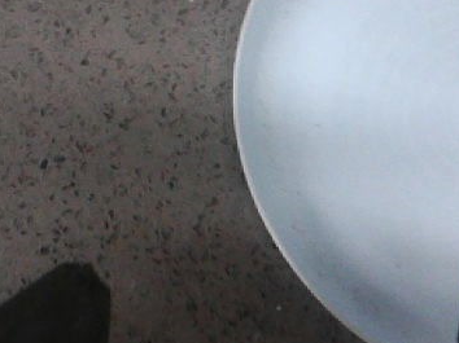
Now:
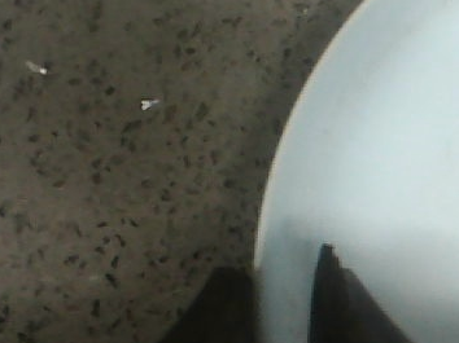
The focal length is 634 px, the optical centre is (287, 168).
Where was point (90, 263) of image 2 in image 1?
[159, 88]
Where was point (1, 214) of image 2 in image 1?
[109, 59]
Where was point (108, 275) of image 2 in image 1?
[170, 95]
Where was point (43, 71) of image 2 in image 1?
out of view
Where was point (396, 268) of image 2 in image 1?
[348, 95]
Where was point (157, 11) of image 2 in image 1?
out of view
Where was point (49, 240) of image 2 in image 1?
[136, 74]
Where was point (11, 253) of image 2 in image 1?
[114, 80]
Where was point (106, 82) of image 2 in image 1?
out of view
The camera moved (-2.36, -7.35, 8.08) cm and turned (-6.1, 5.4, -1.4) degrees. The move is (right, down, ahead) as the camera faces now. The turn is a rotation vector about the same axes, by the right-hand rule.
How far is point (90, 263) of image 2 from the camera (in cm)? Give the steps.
Same point in image 1: (159, 88)
Lens distortion: small
Without the rotation = (159, 88) rotated by (6.1, -5.4, 1.4) degrees = (95, 11)
Parallax in y = 11 - 263 = -252 px
Pixels from centre = 11 - 168 = -157 px
Depth = (focal length * move down - pixels from centre * move ahead) / parallax = (634 * (-7.35) - (-157) * 8.08) / (-252) = (-4659.9 - (-1268.56)) / (-252) = -3391.34 / (-252) = 13.5 cm
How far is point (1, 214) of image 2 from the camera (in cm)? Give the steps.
Same point in image 1: (109, 59)
Lens distortion: small
Without the rotation = (109, 59) rotated by (6.1, -5.4, 1.4) degrees = (41, -22)
Parallax in y = -22 - 214 = -236 px
Pixels from centre = -22 - 168 = -190 px
Depth = (focal length * move down - pixels from centre * move ahead) / parallax = (634 * (-7.35) - (-190) * 8.08) / (-236) = (-4659.9 - (-1535.2)) / (-236) = -3124.7 / (-236) = 13.2 cm
